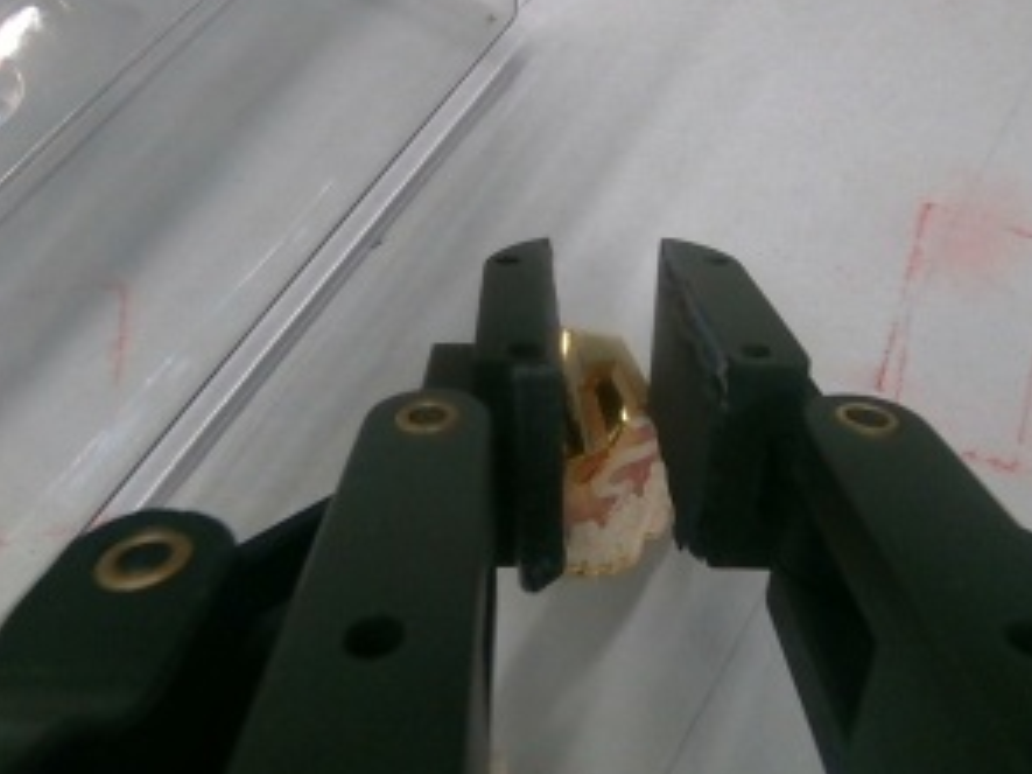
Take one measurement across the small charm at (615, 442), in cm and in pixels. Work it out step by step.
True size ≈ 3.4 cm
Opposite edges: (614, 337), (618, 571)
Size in the image = √((618 - 614)² + (571 - 337)²) = 234 px
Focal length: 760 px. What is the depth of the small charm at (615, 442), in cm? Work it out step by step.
Distance = focal length × true size / size in the image = 760 × 3.4 / 234 = 11.0 cm
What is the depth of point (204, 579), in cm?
6.2
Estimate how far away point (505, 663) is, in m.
0.11
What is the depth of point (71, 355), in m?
0.13
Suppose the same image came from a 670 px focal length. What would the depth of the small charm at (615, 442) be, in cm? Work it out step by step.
Distance = focal length × true size / size in the image = 670 × 3.4 / 234 = 9.7 cm
